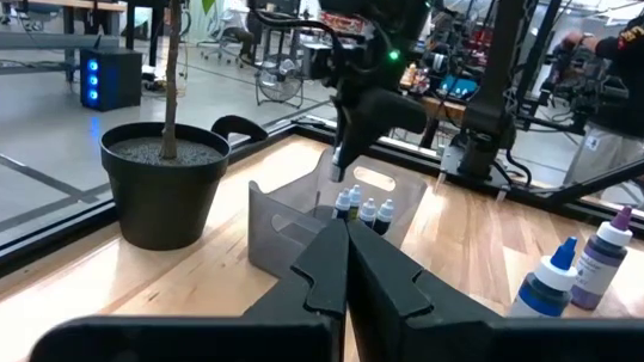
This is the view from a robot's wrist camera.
distance camera point (386, 40)
Answer in cm. Estimated at 39 centimeters.
Can you tell how far point (252, 246) is from the camera, in cm? 38 centimeters.
Is point (286, 80) less than 300 centimeters out from the lens? Write 1 for yes and 0 for no. 0
Say the depth of point (571, 222). Answer in cm. Close to 66 centimeters.
Is point (393, 296) nearer the camera than point (642, 256), or is it the reverse? Point (393, 296) is closer to the camera.
